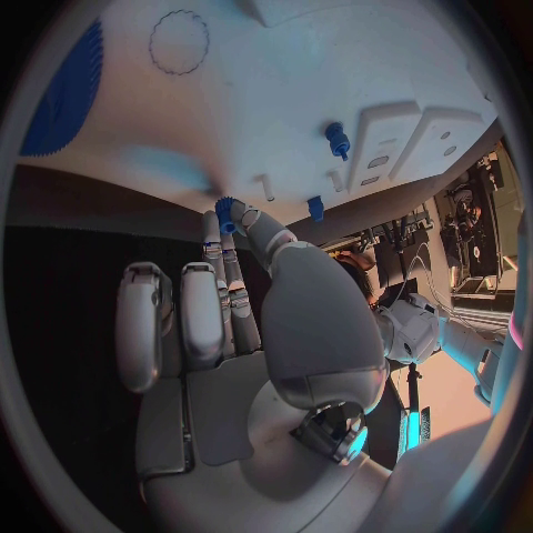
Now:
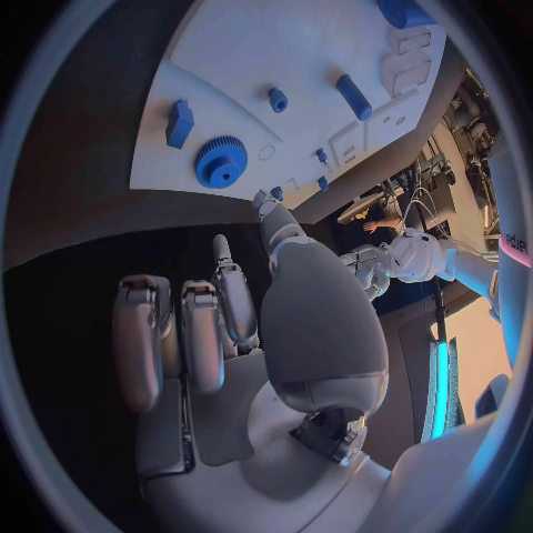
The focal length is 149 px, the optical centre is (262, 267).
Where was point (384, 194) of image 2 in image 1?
[361, 239]
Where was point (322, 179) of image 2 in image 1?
[315, 201]
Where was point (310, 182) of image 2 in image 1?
[293, 199]
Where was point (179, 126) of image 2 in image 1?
moved
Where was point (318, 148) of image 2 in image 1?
[334, 119]
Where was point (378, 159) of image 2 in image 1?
[388, 198]
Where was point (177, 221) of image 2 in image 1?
[44, 218]
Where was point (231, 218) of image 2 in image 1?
[146, 228]
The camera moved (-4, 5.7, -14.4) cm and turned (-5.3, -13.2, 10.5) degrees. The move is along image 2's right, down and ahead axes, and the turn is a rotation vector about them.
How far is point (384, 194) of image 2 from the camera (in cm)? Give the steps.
Match in image 1: (361, 239)
Lens distortion: too large to triangulate
Depth ≈ 119.7 cm
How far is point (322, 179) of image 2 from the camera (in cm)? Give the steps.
Match in image 1: (315, 201)
Lens distortion: too large to triangulate
Depth ≈ 29.8 cm
